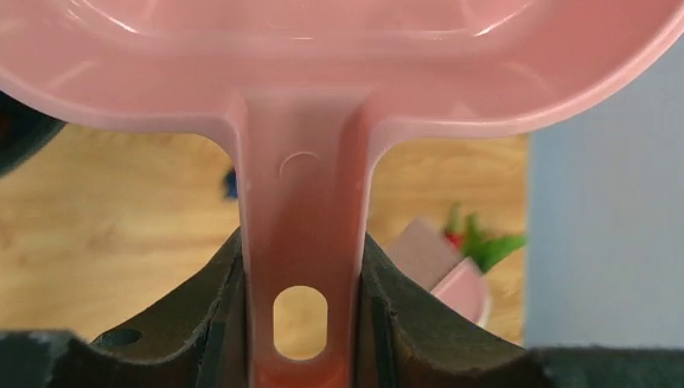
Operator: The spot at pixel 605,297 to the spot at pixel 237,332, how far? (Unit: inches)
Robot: Estimated: 35.7 inches.
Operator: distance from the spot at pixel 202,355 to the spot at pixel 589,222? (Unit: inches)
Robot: Straight line: 36.6 inches.
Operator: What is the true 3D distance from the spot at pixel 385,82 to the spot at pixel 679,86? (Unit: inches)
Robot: It's about 33.4 inches.
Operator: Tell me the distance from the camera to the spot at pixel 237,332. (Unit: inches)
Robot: Roughly 3.6 inches from the viewpoint.
